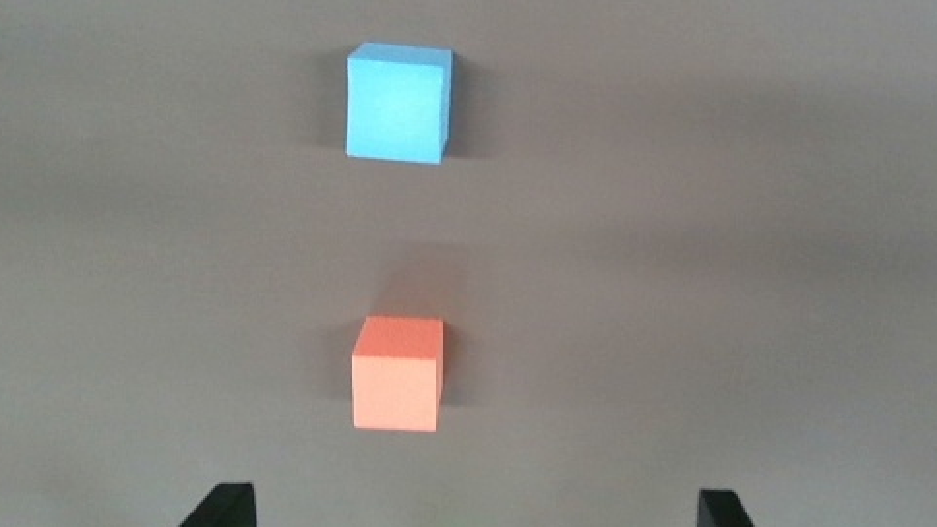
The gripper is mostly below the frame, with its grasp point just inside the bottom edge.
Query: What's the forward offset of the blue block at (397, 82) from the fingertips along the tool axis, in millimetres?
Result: That'd be 309mm.
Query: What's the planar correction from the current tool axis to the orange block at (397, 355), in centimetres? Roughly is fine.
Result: The in-plane displacement from the gripper axis to the orange block at (397, 355) amounts to 8cm left and 7cm down.
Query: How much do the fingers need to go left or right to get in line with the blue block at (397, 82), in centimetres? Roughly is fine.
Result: Probably 7cm left.
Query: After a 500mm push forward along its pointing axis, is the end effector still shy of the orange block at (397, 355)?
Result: nope
